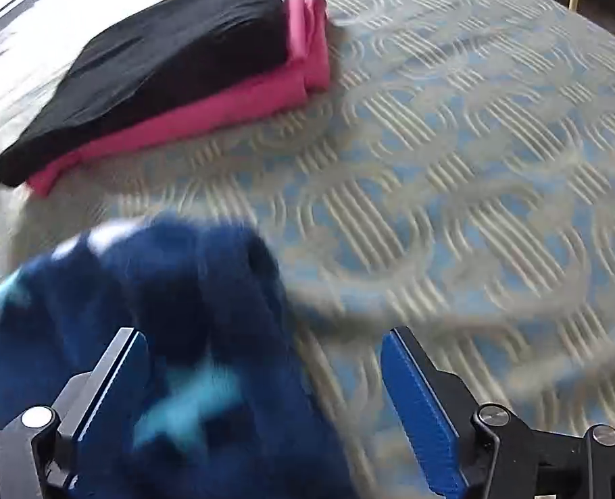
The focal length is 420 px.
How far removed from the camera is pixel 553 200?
224 mm

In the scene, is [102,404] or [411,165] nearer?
[102,404]

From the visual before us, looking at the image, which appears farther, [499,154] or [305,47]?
[305,47]

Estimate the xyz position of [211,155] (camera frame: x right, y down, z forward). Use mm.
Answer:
(-76, -74, 319)

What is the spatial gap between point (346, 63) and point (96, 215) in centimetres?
25.3

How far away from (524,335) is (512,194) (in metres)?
0.089

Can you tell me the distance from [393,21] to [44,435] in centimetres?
41.8

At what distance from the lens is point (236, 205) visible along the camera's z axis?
0.285 metres

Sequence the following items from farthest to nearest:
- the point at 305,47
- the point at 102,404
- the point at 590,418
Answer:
the point at 305,47 > the point at 590,418 > the point at 102,404

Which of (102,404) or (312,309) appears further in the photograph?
(312,309)

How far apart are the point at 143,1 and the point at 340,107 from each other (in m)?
0.535

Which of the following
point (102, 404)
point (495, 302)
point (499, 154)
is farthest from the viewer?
point (499, 154)

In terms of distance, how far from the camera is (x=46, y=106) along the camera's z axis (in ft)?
1.288

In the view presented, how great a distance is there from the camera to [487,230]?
0.227 m

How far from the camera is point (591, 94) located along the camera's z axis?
0.844 ft

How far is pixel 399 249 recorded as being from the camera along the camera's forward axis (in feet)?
0.776

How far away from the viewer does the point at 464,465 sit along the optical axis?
0.202 feet

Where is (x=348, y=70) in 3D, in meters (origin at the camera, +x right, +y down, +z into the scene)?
(0.037, -0.152, 0.334)

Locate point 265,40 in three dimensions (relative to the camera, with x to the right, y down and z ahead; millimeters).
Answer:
(-31, -167, 304)

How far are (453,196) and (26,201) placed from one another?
0.397 m

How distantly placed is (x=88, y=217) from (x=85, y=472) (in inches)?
11.69

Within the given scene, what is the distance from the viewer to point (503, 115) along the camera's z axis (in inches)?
10.55

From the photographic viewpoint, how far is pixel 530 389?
6.88 inches
